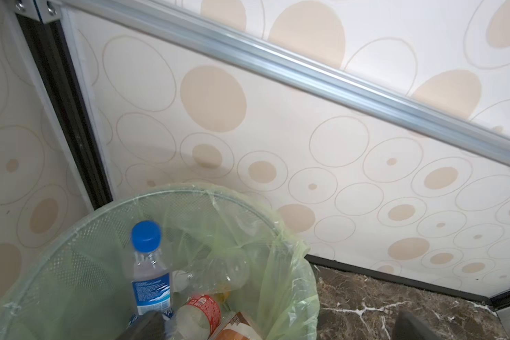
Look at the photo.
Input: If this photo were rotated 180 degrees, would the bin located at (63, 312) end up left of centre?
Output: no
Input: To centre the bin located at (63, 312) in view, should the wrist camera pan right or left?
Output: left
